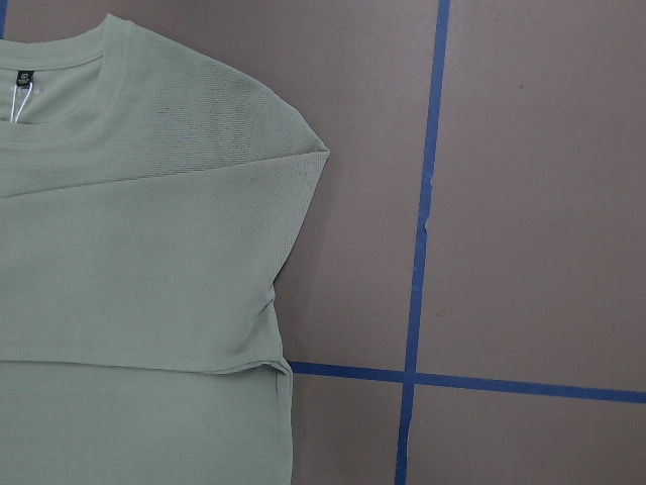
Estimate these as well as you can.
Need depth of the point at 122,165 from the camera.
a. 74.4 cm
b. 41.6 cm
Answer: b. 41.6 cm
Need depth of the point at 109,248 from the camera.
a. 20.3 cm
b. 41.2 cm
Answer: b. 41.2 cm
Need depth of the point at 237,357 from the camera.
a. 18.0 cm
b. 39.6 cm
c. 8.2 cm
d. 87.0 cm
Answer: b. 39.6 cm
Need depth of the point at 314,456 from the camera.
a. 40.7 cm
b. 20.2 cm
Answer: a. 40.7 cm
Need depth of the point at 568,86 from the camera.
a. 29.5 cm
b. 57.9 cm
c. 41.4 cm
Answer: c. 41.4 cm
